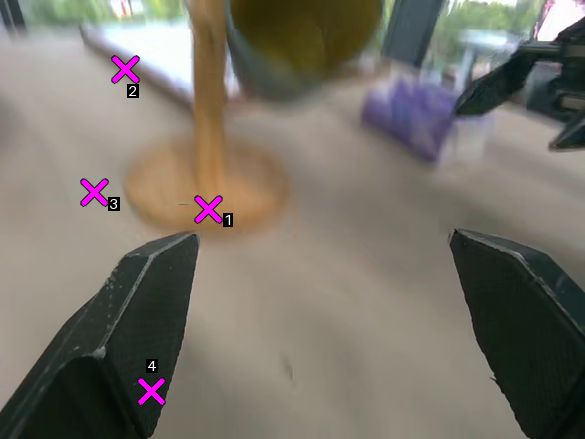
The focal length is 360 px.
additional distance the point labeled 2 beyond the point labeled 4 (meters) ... 0.405
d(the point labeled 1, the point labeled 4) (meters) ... 0.194
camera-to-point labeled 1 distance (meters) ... 0.255
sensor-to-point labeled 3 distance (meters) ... 0.258
